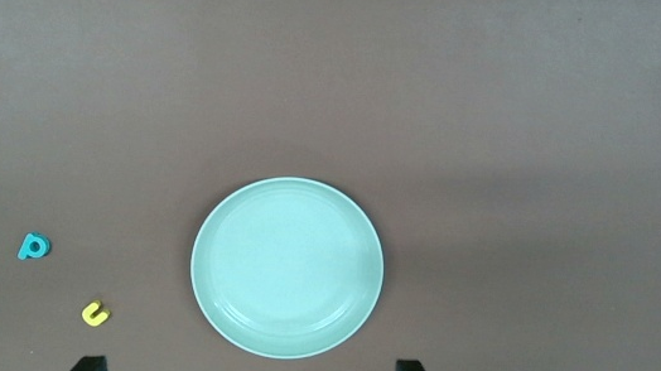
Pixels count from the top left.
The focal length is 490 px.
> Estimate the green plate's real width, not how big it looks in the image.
approx. 20.0cm
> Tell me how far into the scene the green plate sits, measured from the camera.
approx. 52.2cm
